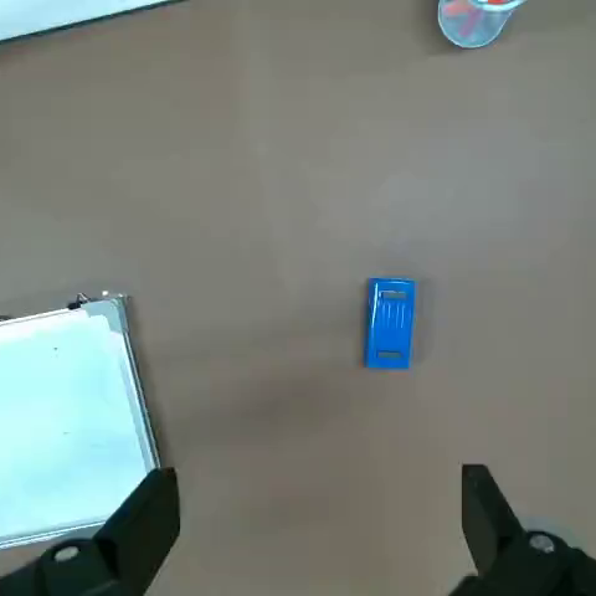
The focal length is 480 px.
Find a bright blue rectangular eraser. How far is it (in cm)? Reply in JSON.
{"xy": [391, 297], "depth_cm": 56.3}
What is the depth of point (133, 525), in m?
0.11
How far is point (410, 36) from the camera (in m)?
0.57
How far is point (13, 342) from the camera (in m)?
0.61
